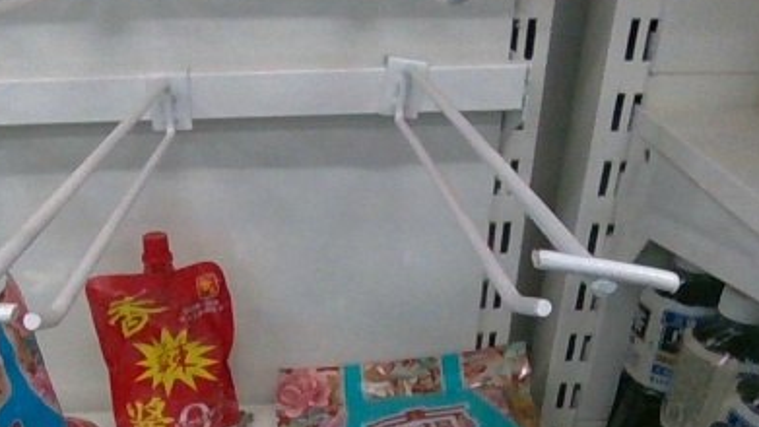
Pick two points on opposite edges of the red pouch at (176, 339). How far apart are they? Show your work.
Real size: about 9.3 cm
Edge pixels: (104, 356), (233, 327)
Size in pixels = sqrt((233 - 104)^2 + (356 - 327)^2) = 132 px
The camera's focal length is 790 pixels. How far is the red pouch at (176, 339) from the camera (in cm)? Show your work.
Distance = focal length * real size / size in pixels = 790 * 9.3 / 132 = 55.7 cm
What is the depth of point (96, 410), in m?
0.628
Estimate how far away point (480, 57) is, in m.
0.509
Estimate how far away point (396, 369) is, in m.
0.618
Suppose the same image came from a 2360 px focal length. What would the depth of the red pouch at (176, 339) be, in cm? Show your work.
Distance = focal length * real size / size in pixels = 2360 * 9.3 / 132 = 166.3 cm
